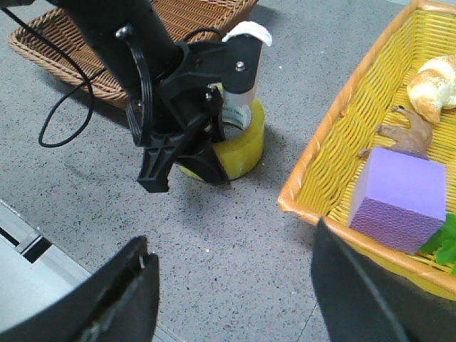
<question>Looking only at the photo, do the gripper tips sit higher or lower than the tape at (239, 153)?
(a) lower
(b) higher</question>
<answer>(a) lower</answer>
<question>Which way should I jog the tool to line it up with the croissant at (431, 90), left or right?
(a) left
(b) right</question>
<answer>(b) right</answer>
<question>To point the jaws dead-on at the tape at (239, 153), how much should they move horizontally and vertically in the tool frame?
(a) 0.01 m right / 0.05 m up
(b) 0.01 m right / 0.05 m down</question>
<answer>(b) 0.01 m right / 0.05 m down</answer>
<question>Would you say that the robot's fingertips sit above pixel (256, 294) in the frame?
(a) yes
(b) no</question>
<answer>(a) yes</answer>
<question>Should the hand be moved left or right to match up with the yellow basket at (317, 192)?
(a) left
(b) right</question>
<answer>(b) right</answer>
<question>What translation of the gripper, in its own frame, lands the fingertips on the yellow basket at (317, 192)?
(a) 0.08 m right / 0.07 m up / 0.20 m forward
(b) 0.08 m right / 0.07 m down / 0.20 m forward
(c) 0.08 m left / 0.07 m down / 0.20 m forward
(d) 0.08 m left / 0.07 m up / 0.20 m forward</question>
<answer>(b) 0.08 m right / 0.07 m down / 0.20 m forward</answer>
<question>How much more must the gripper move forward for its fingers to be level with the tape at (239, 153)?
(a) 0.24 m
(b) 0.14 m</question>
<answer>(a) 0.24 m</answer>
